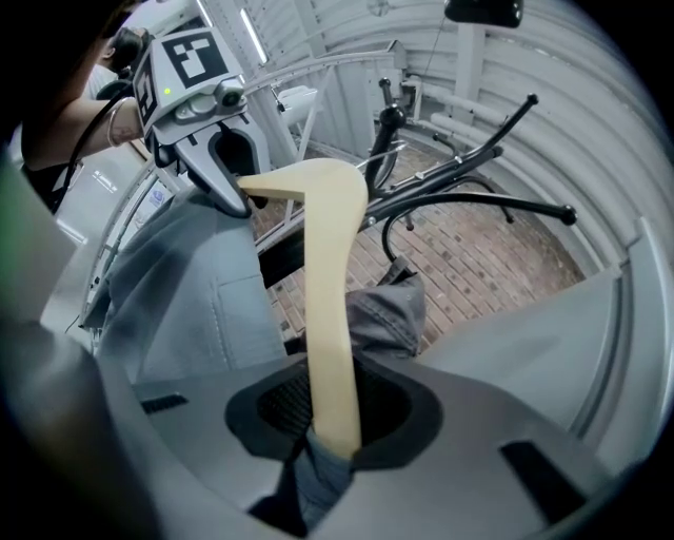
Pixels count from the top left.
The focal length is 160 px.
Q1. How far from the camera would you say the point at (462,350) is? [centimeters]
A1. 26.0

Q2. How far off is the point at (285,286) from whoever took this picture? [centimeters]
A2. 76.4

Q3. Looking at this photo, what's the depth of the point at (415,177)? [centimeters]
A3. 19.4

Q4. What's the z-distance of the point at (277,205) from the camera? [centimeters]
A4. 99.3

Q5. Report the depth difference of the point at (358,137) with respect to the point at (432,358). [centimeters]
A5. 39.8

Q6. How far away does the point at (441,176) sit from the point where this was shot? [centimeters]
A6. 20.2

